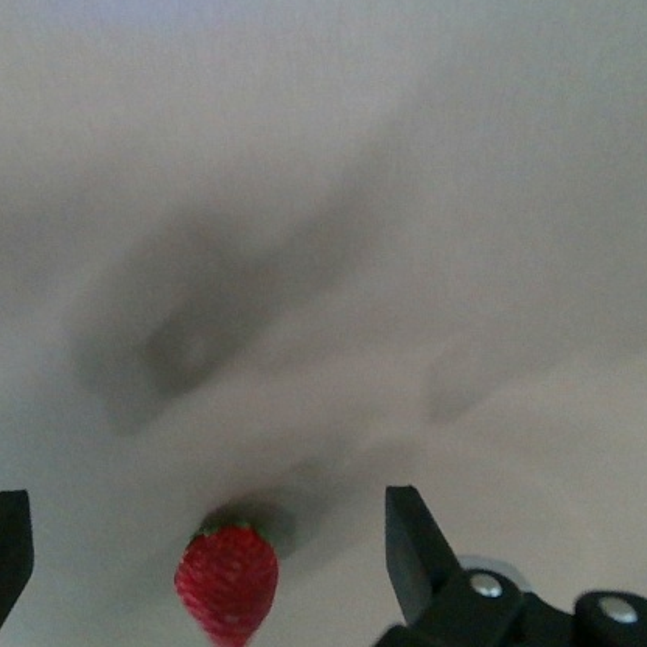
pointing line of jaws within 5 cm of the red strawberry yes
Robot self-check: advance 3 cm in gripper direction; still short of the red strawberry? no
